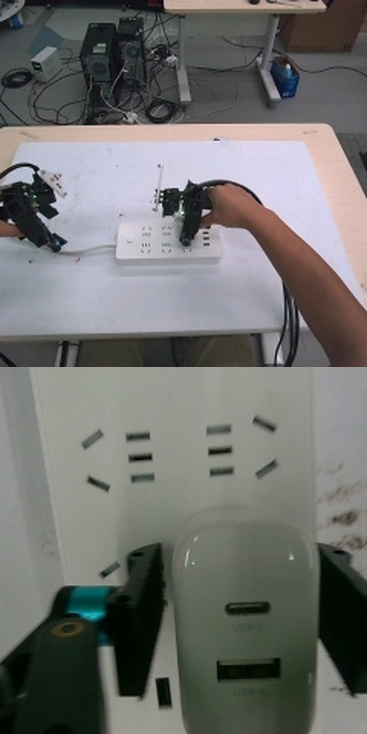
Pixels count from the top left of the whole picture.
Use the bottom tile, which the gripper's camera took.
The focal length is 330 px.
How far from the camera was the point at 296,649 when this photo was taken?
0.242 ft

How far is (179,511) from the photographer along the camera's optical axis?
108 mm

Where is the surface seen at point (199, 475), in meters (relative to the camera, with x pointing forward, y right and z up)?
(0.105, 0.005, 0.024)

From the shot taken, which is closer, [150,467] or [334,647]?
[334,647]

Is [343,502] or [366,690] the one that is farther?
[343,502]

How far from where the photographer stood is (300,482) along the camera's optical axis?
104 millimetres

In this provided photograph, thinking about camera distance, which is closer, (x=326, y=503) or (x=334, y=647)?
(x=334, y=647)

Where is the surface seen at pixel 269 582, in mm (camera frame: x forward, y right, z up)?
(72, 19, -7)

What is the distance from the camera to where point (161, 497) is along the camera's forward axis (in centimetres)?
10.7

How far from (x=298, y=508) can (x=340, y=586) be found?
35 millimetres

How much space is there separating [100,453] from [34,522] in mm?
52

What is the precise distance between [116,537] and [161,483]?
23mm

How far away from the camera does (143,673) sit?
7.6 centimetres

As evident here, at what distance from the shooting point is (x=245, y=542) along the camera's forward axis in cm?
7.1

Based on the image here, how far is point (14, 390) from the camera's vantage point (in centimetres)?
13.0

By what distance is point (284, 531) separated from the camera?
7.0cm

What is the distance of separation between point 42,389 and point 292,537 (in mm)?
87
